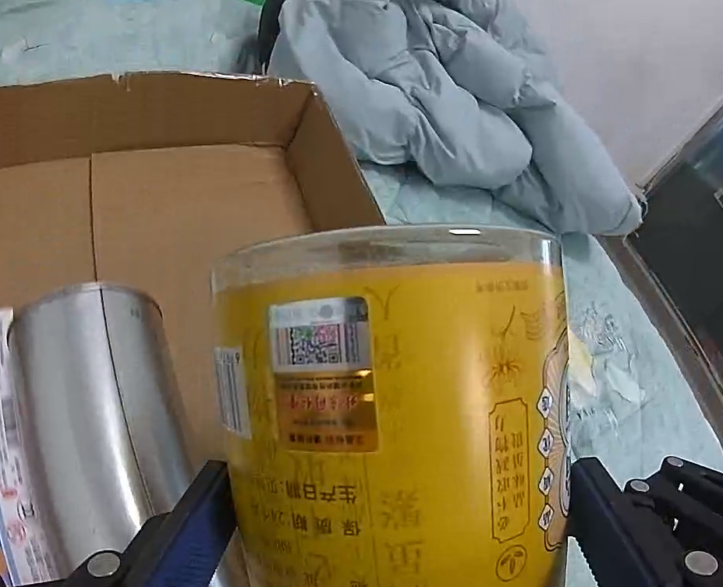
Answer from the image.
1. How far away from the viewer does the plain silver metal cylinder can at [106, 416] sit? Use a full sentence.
The range from the camera to the plain silver metal cylinder can at [106, 416] is 18.7 cm.
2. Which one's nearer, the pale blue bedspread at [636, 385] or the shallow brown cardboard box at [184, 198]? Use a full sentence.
Weighing the pale blue bedspread at [636, 385] against the shallow brown cardboard box at [184, 198] for camera distance, the nearer is the shallow brown cardboard box.
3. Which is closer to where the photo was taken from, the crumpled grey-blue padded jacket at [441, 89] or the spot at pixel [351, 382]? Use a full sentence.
Of the crumpled grey-blue padded jacket at [441, 89] and the spot at pixel [351, 382], the camera is closer to the spot at pixel [351, 382].
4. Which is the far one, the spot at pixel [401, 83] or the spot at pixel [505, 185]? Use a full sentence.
Of the spot at pixel [401, 83] and the spot at pixel [505, 185], the one with the larger depth is the spot at pixel [505, 185].
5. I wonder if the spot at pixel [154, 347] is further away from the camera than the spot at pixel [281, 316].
yes
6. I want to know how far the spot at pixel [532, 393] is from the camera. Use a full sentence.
The spot at pixel [532, 393] is at a depth of 8.5 cm.
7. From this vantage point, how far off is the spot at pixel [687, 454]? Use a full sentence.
The image puts the spot at pixel [687, 454] at a depth of 46.8 cm.
